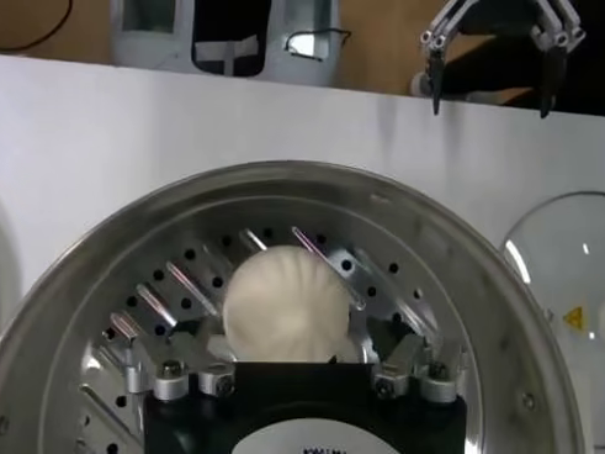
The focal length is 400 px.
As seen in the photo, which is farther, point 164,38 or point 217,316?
point 164,38

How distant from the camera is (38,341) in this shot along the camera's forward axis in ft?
0.624

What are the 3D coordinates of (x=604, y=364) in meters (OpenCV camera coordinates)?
(0.355, 0.162, 0.500)

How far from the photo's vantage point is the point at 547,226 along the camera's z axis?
0.499m

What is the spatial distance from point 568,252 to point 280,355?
442 mm

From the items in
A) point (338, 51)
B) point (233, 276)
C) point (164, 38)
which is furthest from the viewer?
point (338, 51)

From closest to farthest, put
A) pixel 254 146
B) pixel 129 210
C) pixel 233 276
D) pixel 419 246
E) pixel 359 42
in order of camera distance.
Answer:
1. pixel 129 210
2. pixel 233 276
3. pixel 419 246
4. pixel 254 146
5. pixel 359 42

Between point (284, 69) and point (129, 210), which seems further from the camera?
point (284, 69)

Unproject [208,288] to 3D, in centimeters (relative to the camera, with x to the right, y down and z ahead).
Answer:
(-6.0, 3.9, 25.1)

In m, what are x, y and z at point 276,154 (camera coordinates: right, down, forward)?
(-0.028, -0.075, 0.421)

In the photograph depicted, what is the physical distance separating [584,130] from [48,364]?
0.614 m

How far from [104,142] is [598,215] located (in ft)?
1.874

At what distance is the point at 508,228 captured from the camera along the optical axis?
487 mm

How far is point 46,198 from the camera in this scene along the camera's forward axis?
36.4 cm

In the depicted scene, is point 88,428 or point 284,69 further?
point 284,69

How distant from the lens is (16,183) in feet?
1.178

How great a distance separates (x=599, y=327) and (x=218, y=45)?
858 mm

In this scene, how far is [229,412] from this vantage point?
13.8 centimetres

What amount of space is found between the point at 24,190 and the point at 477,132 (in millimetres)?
489

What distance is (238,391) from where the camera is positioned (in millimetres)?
149

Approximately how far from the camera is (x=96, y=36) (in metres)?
1.082

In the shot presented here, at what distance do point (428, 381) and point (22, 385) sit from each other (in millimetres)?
191

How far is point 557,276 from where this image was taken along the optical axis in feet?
1.626
